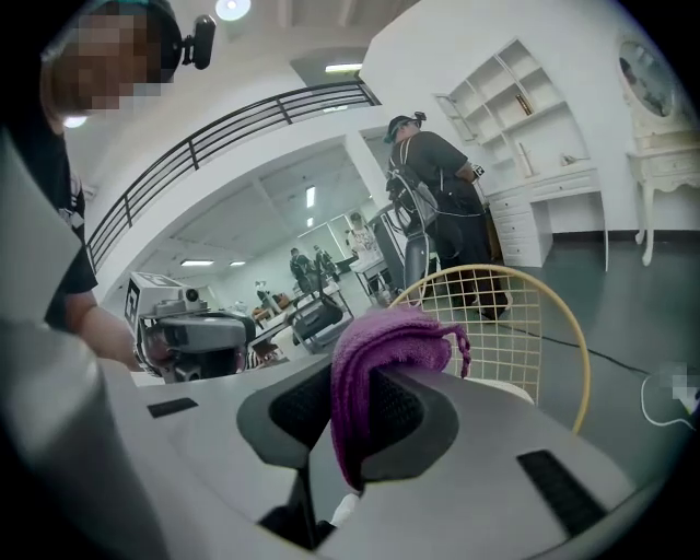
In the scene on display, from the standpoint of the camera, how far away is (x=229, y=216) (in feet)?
9.001

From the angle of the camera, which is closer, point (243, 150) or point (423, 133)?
point (423, 133)

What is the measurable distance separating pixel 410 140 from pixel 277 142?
6.220 feet

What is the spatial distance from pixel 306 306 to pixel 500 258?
2.004 meters

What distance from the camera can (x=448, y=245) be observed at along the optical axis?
896 millimetres

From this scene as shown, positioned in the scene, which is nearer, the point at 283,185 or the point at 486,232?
the point at 486,232

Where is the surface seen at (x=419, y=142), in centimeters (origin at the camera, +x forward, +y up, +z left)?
(77.5, 76.2, -39.4)

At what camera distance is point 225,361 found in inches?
5.63

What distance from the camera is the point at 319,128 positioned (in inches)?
73.26

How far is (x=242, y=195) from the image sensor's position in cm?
244.7

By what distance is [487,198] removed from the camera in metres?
1.240

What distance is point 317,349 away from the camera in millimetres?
1838

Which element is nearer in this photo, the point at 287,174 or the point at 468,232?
the point at 468,232

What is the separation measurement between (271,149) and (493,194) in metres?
2.587

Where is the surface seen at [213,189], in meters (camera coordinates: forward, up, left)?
(1.625, 1.078, 1.774)

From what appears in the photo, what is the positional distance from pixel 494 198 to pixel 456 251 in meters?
0.926

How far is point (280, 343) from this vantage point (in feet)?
5.310
